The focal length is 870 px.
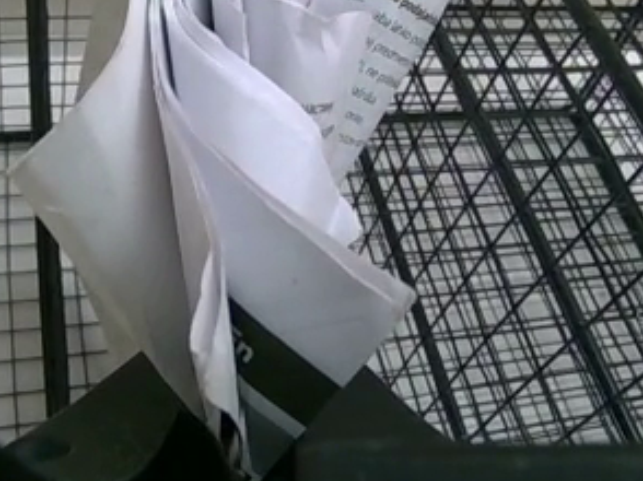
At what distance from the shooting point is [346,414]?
0.279ft

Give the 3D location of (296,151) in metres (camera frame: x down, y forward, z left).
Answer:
(-0.009, 0.090, 0.003)

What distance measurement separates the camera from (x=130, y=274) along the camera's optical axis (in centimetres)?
9.0

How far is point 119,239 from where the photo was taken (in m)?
0.087

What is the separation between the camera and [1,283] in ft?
1.206

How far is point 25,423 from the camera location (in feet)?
1.114

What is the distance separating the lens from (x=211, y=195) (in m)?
0.083

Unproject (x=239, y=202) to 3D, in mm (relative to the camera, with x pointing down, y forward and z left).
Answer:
(-4, 82, 8)

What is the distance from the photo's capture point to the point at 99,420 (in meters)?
0.083

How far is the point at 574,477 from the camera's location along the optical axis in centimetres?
3.4

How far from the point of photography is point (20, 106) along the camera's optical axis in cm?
41.8

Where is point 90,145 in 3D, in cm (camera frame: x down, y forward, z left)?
(-0.9, 8.2, 2.2)
